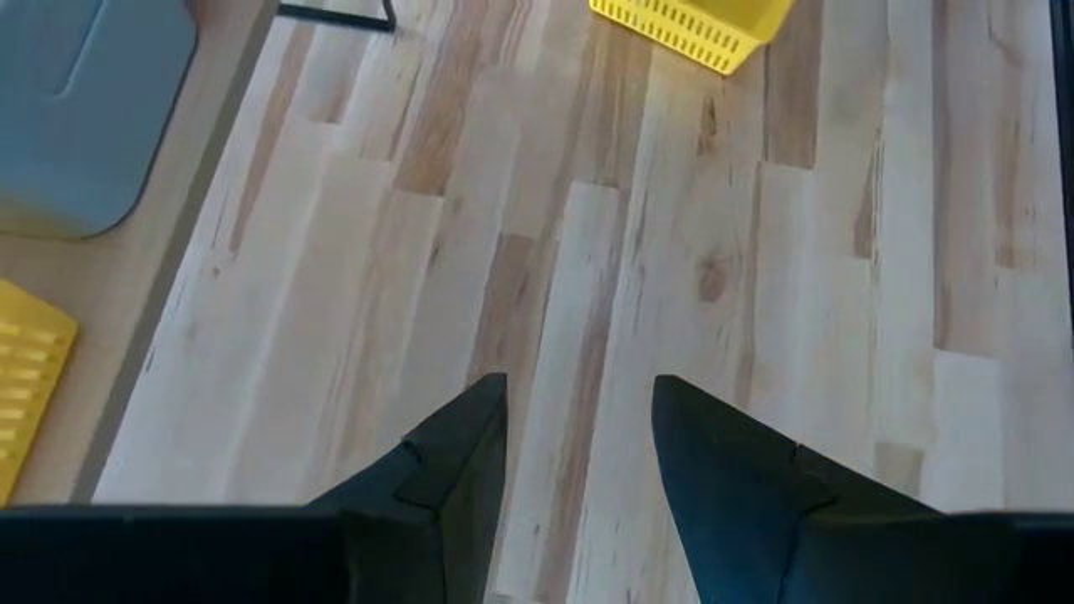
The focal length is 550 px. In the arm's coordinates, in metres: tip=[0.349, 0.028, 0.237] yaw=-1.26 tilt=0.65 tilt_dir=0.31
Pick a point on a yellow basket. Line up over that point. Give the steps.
Yellow basket: pixel (714, 31)
Going straight down, the gripper lands at: (558, 450)
Offset right in the picture ≈ 0.115 m
Offset up in the picture ≈ 0.289 m
Picture right, in the arm's axes = (cos(yaw), sin(yaw)) = (cos(-1.26), sin(-1.26)) = (0.306, -0.952)
Picture up, in the arm's axes = (-sin(yaw), cos(yaw)) = (0.952, 0.306)
Move = offset right × picture right + offset up × picture up = 0.115 × (0.306, -0.952) + 0.289 × (0.952, 0.306) = (0.310, -0.021) m
New position = tip + move = (0.349, 0.028) + (0.310, -0.021) = (0.659, 0.007) m
Distance to move = √(0.310² + (-0.021)²) = 0.311 m
Already lined up (within 0.02 m)? 0.311 ≥ 0.02, so no
